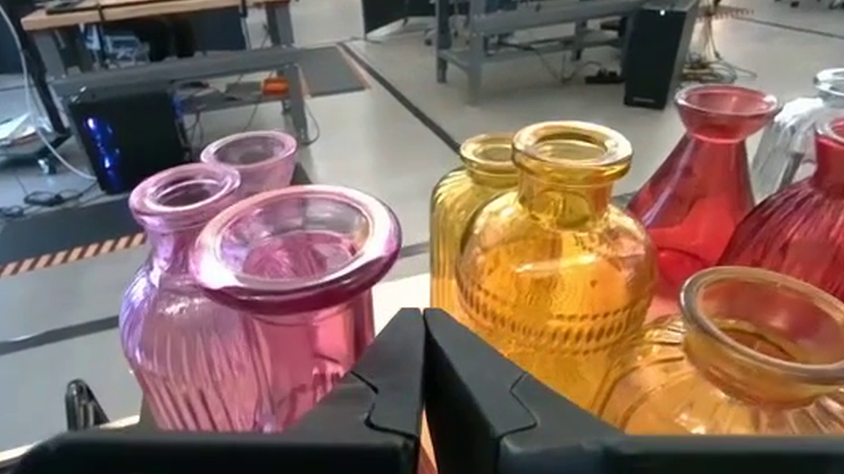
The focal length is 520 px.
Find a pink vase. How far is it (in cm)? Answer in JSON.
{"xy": [257, 151], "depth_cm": 20.4}
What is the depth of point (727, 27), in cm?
450.6
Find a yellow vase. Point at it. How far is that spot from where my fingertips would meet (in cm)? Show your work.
Where the fingertips would meet: at (426, 331), depth ~ 11.0 cm
Yellow vase: at (557, 251), depth ~ 15.5 cm
Ahead = object depth - fingertip depth = 15.5 - 11.0 = 4.5 cm
Right of the fingertips ~ 4.4 cm
Down from the fingertips ~ -1.6 cm
Distance = sqrt(ahead**2 + right**2 + down**2) = sqrt(4.5**2 + 4.4**2 + (-1.6)**2) = 6.5 cm
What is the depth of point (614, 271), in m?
0.152
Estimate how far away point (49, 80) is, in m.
2.568
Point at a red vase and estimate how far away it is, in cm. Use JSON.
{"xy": [690, 205], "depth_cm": 24.7}
